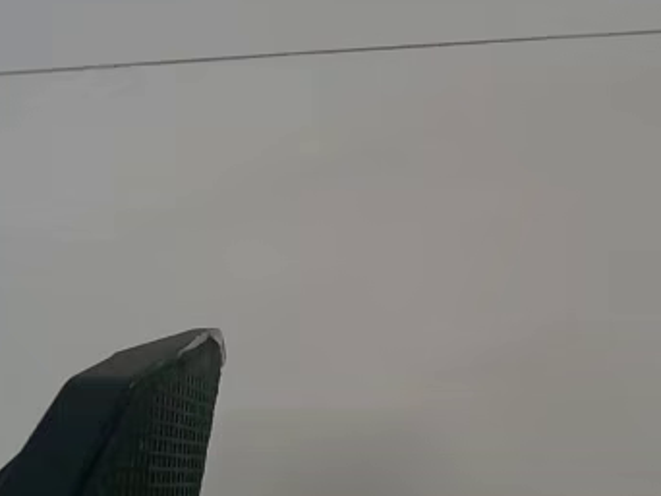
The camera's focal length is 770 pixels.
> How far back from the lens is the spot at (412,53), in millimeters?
226 mm.
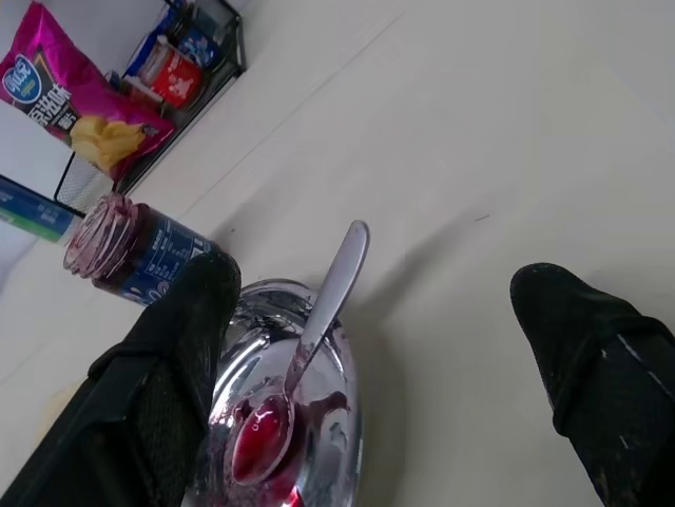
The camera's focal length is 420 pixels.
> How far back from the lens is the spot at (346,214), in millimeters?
220 mm.
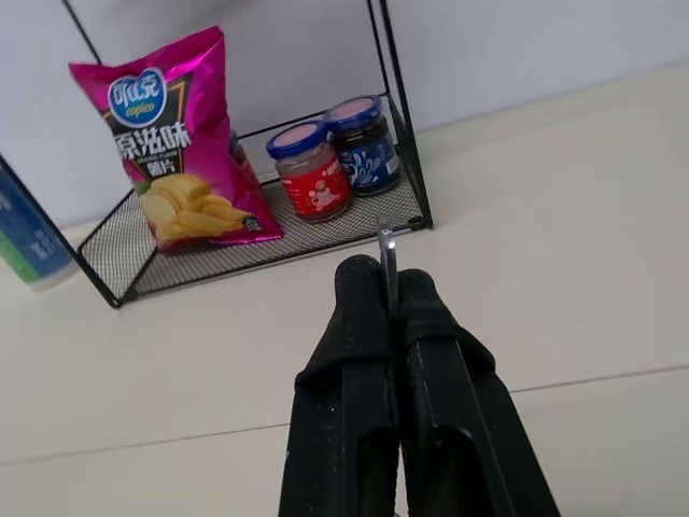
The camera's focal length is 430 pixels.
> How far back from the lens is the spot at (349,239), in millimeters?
355 mm.
